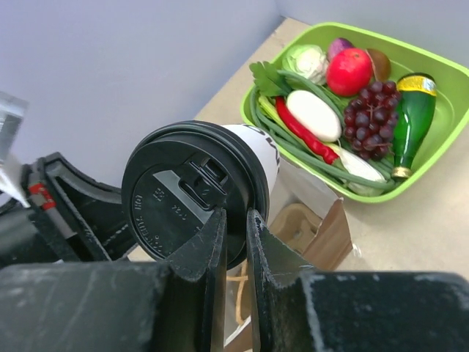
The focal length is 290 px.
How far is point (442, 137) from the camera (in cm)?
47.8
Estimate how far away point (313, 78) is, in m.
0.549
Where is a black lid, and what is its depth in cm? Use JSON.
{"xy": [191, 168], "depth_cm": 14.3}
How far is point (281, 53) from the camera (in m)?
0.590
